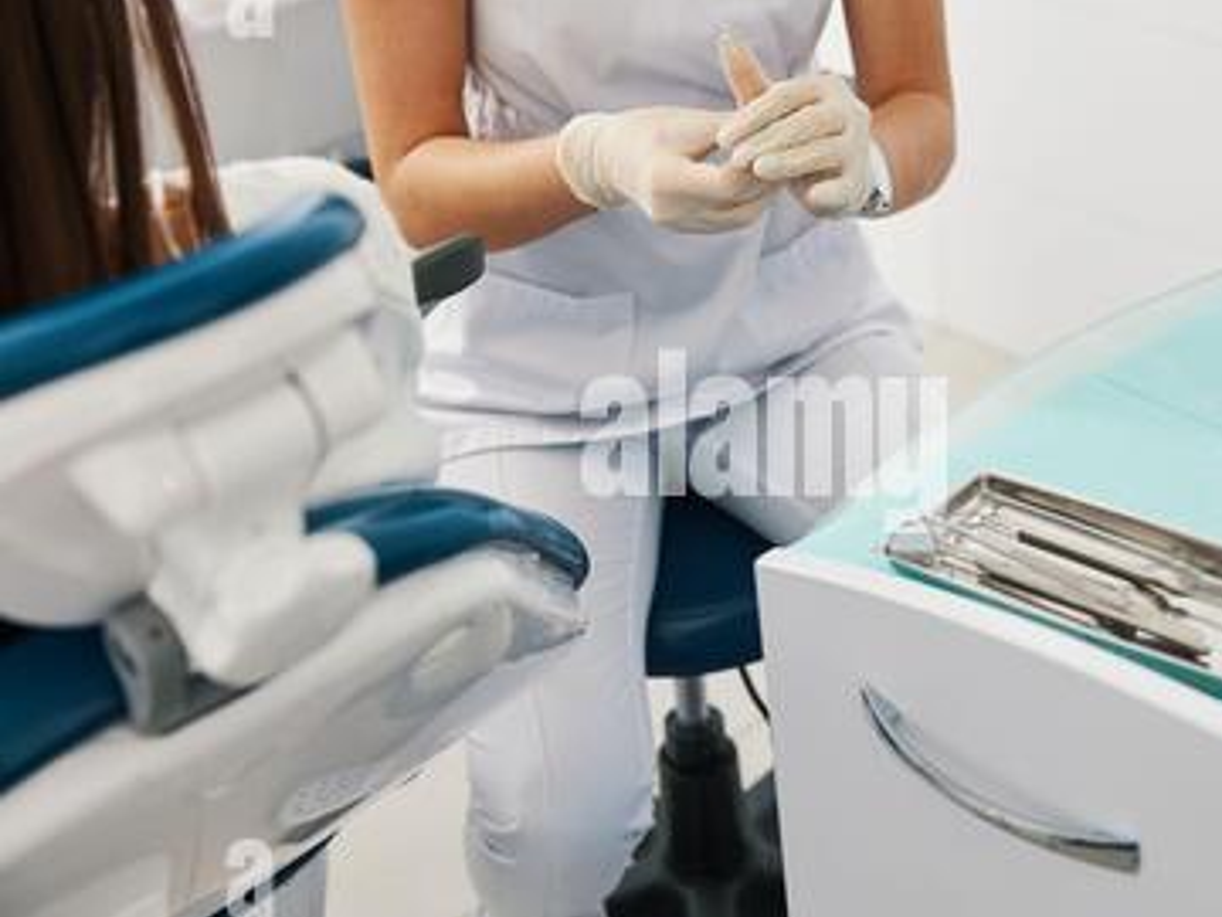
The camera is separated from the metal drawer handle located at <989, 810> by 4.4 ft.
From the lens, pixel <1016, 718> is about 4.4 ft away.
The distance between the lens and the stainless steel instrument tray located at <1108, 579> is 4.4 ft.
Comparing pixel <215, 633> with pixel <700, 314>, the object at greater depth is pixel <700, 314>.
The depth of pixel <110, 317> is 3.4 ft.
